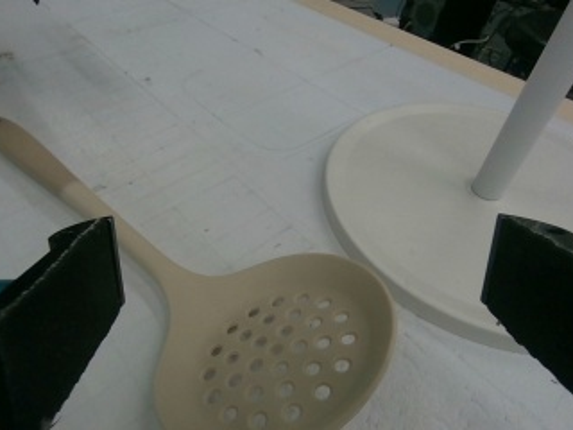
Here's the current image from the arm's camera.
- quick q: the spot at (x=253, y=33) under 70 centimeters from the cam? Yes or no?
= yes
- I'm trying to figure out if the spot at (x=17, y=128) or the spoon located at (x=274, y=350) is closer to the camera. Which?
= spoon located at (x=274, y=350)
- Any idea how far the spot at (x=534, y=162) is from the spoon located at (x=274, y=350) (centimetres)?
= 23.6
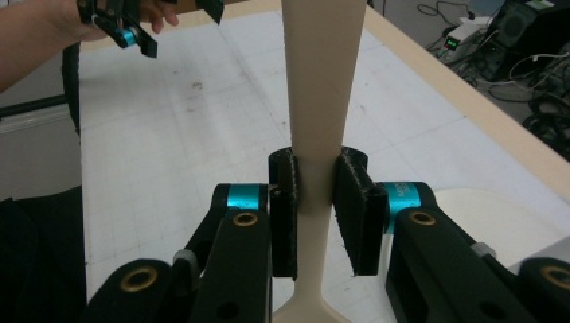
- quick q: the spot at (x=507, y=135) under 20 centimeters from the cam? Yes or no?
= no
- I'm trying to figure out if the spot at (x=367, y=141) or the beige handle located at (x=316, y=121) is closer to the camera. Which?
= beige handle located at (x=316, y=121)
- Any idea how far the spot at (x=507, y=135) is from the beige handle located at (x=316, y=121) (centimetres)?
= 42.7
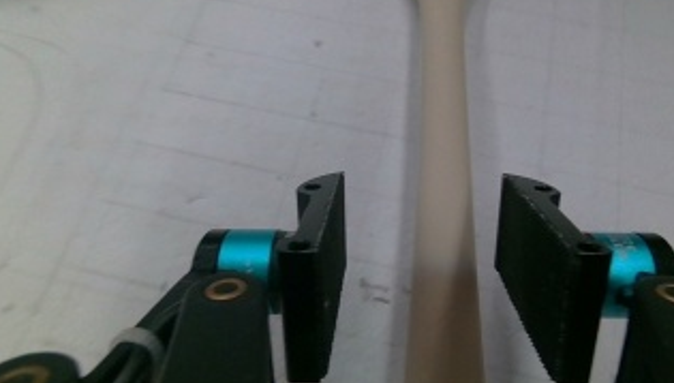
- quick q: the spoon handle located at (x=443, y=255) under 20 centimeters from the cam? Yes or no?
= yes
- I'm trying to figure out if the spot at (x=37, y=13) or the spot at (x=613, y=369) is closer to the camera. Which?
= spot at (x=613, y=369)
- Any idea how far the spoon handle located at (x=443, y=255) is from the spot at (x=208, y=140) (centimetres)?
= 8.1
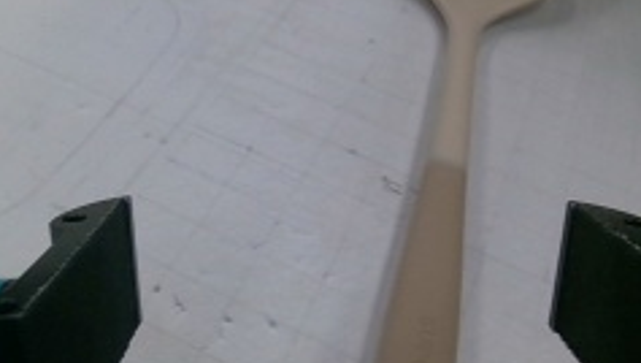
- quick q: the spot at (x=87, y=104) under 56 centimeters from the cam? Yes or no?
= yes
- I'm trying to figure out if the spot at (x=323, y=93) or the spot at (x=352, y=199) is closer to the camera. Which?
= spot at (x=352, y=199)
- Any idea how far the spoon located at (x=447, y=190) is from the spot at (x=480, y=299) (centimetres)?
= 4.0
